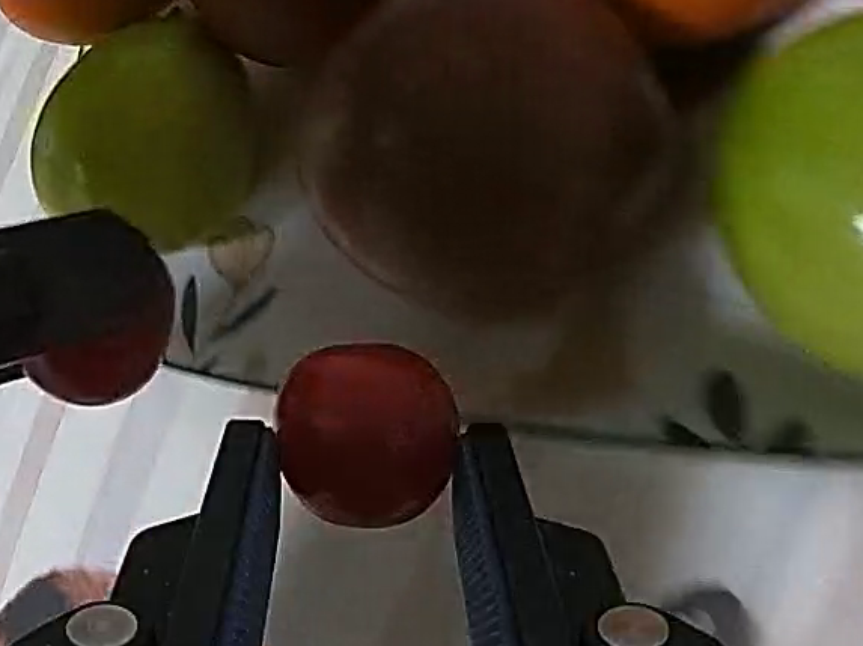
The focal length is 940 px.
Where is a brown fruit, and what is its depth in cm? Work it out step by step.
Pixel: (490, 137)
Opposite edges: (353, 261), (621, 20)
Size in pixels = sqrt((621 - 353)^2 + (261 - 20)^2) = 360 px
True size: about 5.9 cm
Depth = focal length * true size / size in pixels = 940 * 5.9 / 360 = 15.4 cm
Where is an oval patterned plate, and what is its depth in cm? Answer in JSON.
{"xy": [666, 356], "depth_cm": 16.2}
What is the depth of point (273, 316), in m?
0.216
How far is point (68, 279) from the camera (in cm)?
12.9
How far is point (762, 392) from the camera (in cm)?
14.5
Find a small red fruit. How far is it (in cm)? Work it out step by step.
Pixel: (365, 416)
Opposite edges: (367, 344), (367, 526)
Size in pixels = 526 - 344 = 182 px
True size: about 2.4 cm
Depth = focal length * true size / size in pixels = 940 * 2.4 / 182 = 12.4 cm
